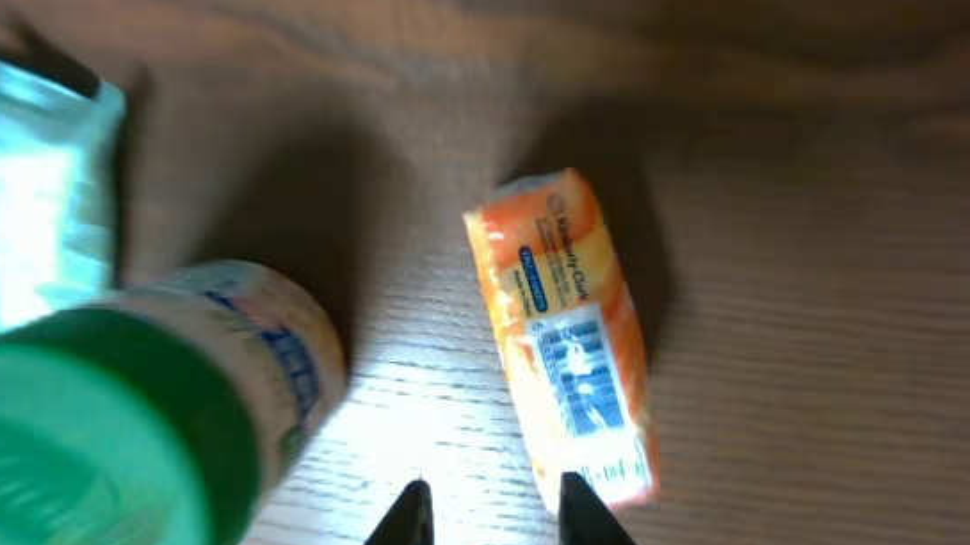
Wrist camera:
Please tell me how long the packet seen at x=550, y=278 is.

approx. 7.4 centimeters

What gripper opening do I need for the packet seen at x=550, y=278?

approx. 3.1 centimeters

